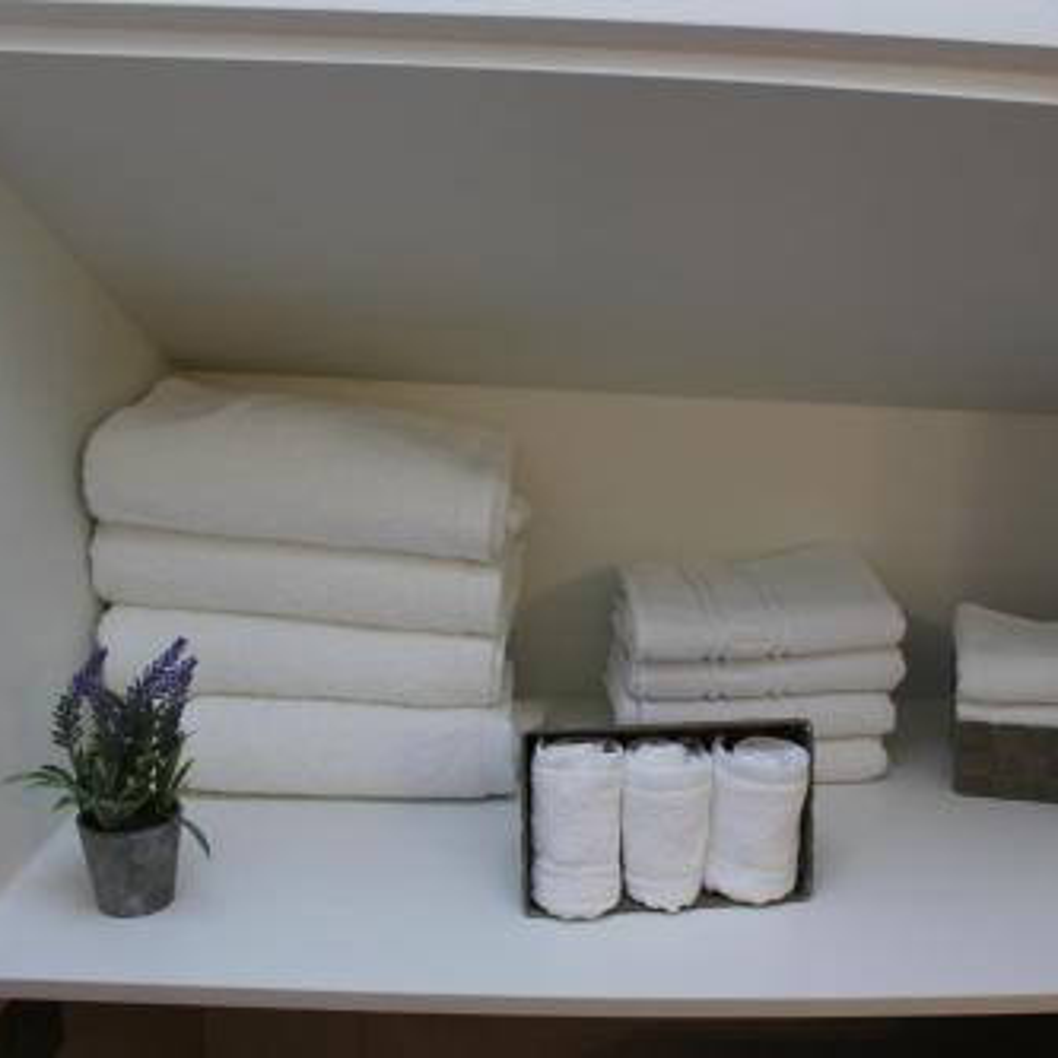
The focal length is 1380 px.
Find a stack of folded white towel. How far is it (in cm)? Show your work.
Pixel: (316, 589)
Edge pixels: (112, 417), (513, 757)
Size in the image = √((513 - 112)² + (757 - 417)²) = 526 px
Real size ≈ 43.6 cm
Distance from the camera = focal length × real size / size in the image = 1380 × 43.6 / 526 = 114.4 cm
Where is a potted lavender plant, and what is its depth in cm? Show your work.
Pixel: (125, 779)
Edge pixels: (106, 652), (128, 916)
Size in the image = √((128 - 106)² + (916 - 652)²) = 265 px
Real size ≈ 19.1 cm
Distance from the camera = focal length × real size / size in the image = 1380 × 19.1 / 265 = 99.5 cm
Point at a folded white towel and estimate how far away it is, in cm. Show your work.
Pixel: (300, 471)
Edge pixels: (87, 449), (509, 494)
Size in the image = √((509 - 87)² + (494 - 449)²) = 424 px
Real size ≈ 34.8 cm
Distance from the camera = focal length × real size / size in the image = 1380 × 34.8 / 424 = 113.3 cm
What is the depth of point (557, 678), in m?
1.387
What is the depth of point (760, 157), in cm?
95.8
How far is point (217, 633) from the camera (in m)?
1.146
